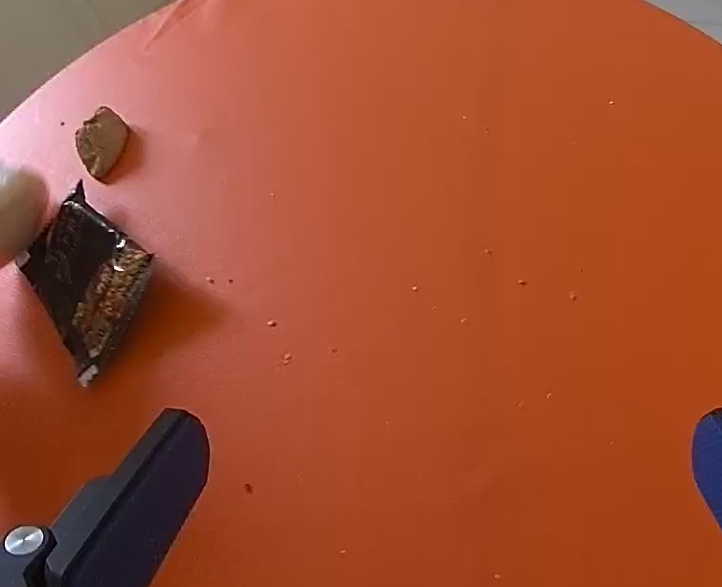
Work out how far the surface at (25, 83) is from the camera's viewpoint.
(A) 243.3 cm
(B) 419.5 cm
(C) 141.1 cm
(D) 723.3 cm
C
Work out how far the scrap at pixel (103, 142) is from the camera's viewpoint.
(A) 26.8 cm
(B) 15.3 cm
A
Work out how far the wrapper at pixel (95, 283) is from the camera's viewpoint.
(A) 11.2 cm
(B) 21.7 cm
(C) 3.0 cm
(D) 5.8 cm
B
Work out how far the surface at (620, 1) is from the camera's viewpoint.
(A) 20.8 cm
(B) 11.5 cm
A
